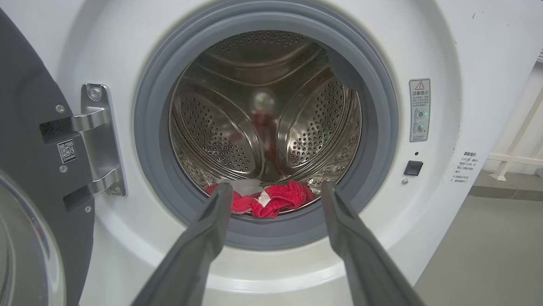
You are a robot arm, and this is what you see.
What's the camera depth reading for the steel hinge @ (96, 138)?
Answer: 25.3 cm
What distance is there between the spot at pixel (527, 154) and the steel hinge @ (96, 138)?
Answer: 203.1 cm
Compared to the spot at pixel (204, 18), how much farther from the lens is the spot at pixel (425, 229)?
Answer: 12.2 cm
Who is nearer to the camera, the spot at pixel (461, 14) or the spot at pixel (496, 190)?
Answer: the spot at pixel (461, 14)
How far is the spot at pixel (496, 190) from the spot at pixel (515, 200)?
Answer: 10.4 cm
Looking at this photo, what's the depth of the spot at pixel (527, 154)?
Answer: 127.3 cm
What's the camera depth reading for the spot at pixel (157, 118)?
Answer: 26.0 cm
